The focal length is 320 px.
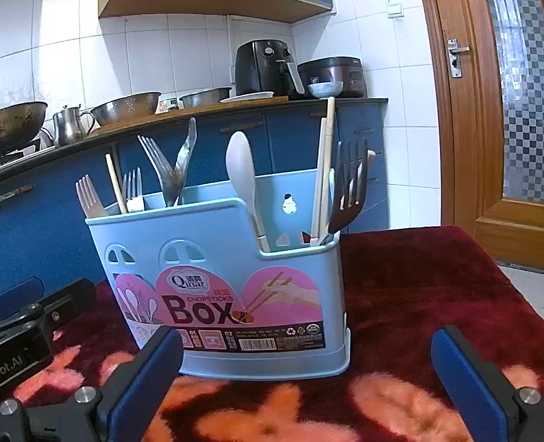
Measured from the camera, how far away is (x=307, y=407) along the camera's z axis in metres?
0.188

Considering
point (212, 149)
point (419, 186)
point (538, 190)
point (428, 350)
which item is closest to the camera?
point (428, 350)

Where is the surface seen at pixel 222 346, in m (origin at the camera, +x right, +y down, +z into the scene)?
(-0.038, 0.092, 0.221)

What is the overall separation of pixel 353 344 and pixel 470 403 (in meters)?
0.184

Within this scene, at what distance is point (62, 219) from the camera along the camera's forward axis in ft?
1.900

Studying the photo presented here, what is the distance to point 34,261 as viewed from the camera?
0.538 m

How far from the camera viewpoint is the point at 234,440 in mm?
165

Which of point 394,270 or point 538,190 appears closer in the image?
point 394,270

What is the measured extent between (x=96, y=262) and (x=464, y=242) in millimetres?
719

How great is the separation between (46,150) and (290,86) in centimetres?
93.4

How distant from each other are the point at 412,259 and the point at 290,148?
747 millimetres

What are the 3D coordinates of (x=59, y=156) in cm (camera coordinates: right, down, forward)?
(-45.0, -14.1, 55.3)

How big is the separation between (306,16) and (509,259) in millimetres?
1652

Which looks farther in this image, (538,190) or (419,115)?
(419,115)

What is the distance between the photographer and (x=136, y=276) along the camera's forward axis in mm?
217

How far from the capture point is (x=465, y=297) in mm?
262

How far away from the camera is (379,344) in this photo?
235 mm

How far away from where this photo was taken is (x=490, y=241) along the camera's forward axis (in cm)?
123.5

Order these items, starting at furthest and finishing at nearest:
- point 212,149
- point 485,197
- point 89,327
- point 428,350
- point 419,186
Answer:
point 419,186 → point 485,197 → point 212,149 → point 89,327 → point 428,350

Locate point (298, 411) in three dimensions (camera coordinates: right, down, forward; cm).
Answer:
(1.5, 12.7, 18.5)

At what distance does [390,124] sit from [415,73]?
11.69 inches

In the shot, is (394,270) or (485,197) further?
(485,197)

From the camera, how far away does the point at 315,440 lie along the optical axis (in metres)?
0.157
